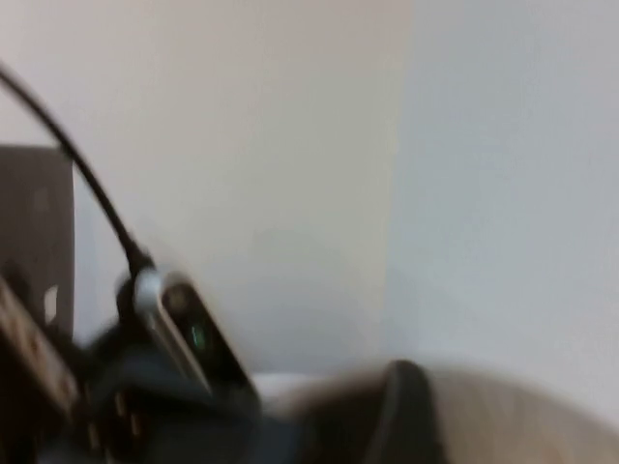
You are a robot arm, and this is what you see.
- Tell me how far into the scene point [287, 44] sits, measured from the camera. Roughly is fine. Tell me briefly.
- Looks like 726 millimeters.
- what is distance between point [291, 171] and point [20, 376]
Roughly is fine. Tell me briefly.
- 640 millimeters
- what depth is point [196, 131] at
Roughly is fine. Tell me briefly.
- About 734 millimeters from the camera.
- Distance from point [196, 131] to point [165, 167]? Roughly is fine. Tell me briefly.
- The distance is about 59 millimeters.
- Please determine whether point [291, 171] is closer to the camera than point [20, 376]. Return a boolean.
- False
- Please report the distance between the lens and point [197, 109]. Roughly is fine. Tell me briefly.
- Approximately 727 millimeters.
- Please estimate how far point [197, 109] lies from point [499, 76]. Roughly is fine. Tell me briefly.
- approx 364 millimeters
